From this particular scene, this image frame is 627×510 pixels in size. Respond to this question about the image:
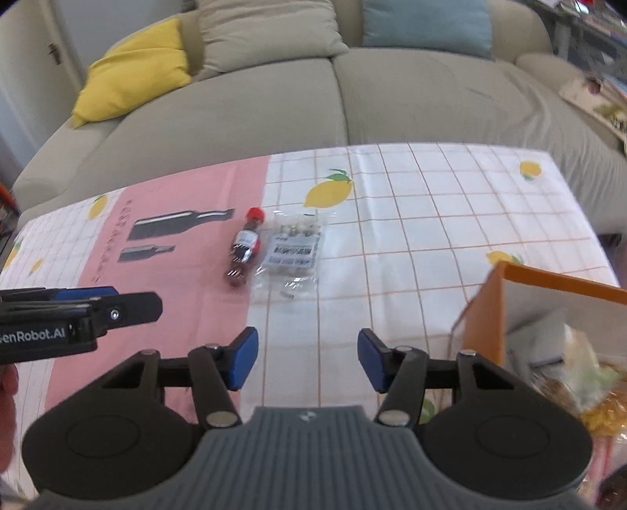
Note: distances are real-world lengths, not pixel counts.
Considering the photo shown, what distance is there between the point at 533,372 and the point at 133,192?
598 millimetres

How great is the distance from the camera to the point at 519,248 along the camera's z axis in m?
0.278

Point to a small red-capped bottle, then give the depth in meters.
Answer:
(245, 244), 0.301 meters

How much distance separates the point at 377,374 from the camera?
0.100m

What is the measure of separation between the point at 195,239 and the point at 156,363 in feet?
0.974

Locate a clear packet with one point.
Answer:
(294, 249)

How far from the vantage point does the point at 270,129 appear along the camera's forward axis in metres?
0.487

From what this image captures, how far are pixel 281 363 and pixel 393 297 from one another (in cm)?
12.1

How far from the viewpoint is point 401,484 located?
0.037 metres

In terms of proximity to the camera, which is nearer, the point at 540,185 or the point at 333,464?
the point at 333,464

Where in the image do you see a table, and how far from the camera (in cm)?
[470,204], 32.4 cm

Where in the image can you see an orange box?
(486, 314)

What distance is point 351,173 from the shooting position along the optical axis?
0.383m

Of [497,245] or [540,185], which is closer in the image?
[497,245]

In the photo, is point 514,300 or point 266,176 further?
point 266,176

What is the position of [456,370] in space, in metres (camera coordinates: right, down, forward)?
(0.046, 0.033, 0.079)

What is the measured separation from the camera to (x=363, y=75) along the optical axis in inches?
22.71

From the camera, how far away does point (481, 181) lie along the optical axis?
1.137 ft

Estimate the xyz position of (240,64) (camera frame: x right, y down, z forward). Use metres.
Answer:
(-0.192, -0.568, 0.678)

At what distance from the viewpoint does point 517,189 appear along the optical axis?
0.330 m

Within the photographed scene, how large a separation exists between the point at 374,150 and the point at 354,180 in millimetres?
78

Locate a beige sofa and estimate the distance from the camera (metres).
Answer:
(352, 98), 0.531 metres
